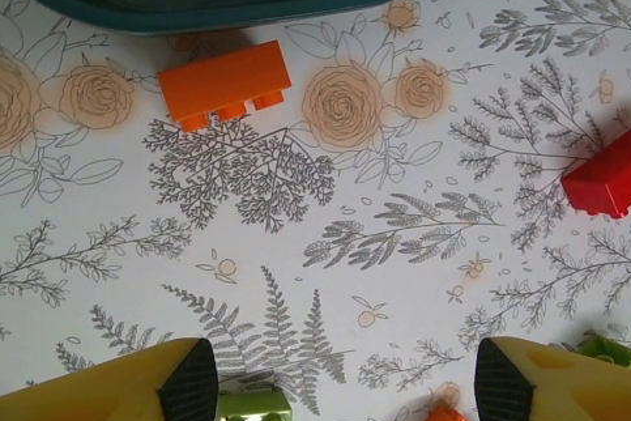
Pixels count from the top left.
Which piece, left or right, would the small red lego @ (x=615, y=179) land in if the picture were sliced top to bottom at a point between the orange lego @ (x=218, y=85) and the small red lego @ (x=615, y=179)? right
Would sliding the orange lego @ (x=218, y=85) leftward in the image start closing the horizontal gap to the small red lego @ (x=615, y=179)? no
If a level laser beam moves downward across the image from its top, which of the orange lego @ (x=218, y=85) or the small red lego @ (x=615, y=179) does it cross first? the orange lego
